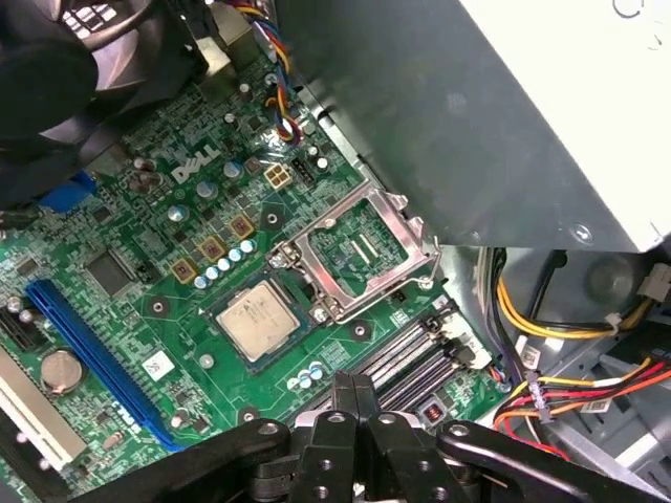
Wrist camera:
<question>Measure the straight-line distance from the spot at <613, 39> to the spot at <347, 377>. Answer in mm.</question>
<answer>127</answer>
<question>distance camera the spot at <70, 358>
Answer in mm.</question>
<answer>209</answer>
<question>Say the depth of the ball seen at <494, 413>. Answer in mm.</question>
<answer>ball not found</answer>
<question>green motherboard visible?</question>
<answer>yes</answer>
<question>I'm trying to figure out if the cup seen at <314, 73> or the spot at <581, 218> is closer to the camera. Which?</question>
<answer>no cup visible</answer>
